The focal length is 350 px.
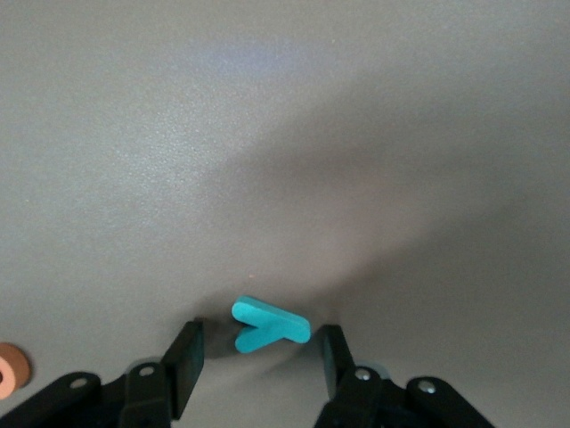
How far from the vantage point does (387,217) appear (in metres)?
0.142

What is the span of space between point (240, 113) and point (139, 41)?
4.9cm

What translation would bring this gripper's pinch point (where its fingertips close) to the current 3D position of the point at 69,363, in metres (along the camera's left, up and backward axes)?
(0.094, -0.011, 0.000)

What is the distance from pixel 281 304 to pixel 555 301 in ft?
0.380

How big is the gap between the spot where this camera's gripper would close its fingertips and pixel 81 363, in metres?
0.089

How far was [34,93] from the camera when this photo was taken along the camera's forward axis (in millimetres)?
143

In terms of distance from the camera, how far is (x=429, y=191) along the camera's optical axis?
14.0 centimetres

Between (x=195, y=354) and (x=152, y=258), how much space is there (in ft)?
0.149

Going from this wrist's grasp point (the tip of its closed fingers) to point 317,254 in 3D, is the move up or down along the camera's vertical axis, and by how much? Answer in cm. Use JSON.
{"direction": "up", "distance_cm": 4.3}

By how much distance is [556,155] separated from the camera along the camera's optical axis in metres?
0.134

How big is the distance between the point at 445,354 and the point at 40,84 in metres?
0.209

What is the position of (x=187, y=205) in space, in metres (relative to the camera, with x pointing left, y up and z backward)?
(0.043, 0.004, -0.147)

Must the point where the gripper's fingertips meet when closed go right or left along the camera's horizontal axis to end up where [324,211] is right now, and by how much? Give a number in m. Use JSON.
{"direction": "right", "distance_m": 0.026}

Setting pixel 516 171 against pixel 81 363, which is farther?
pixel 81 363

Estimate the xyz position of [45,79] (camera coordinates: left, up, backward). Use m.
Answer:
(0.100, 0.056, -0.142)

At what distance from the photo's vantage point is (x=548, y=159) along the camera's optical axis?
0.441 feet

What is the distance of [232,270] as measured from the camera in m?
0.151

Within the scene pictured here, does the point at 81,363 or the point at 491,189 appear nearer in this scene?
the point at 491,189

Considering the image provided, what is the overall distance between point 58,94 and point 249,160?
0.279 ft

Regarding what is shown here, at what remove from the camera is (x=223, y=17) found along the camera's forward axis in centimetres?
13.3

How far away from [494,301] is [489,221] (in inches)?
1.39

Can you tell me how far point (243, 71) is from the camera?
136mm

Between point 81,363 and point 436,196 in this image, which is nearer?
point 436,196

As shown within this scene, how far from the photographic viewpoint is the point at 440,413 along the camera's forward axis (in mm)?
93

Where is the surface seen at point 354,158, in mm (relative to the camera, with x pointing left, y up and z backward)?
(-27, 23, -139)
